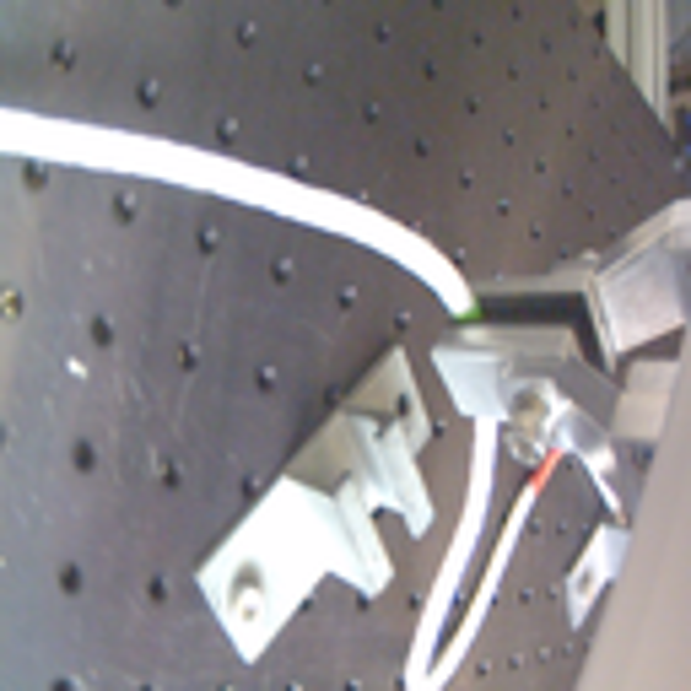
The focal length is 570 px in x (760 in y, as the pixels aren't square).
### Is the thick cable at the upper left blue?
No, it's white

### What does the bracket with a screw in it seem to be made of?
Metal

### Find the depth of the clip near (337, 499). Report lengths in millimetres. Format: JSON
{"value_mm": 149}

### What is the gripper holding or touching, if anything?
Nothing that can be clearly seen

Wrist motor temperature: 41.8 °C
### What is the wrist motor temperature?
The wrist motor temperature is 41.8 °C.

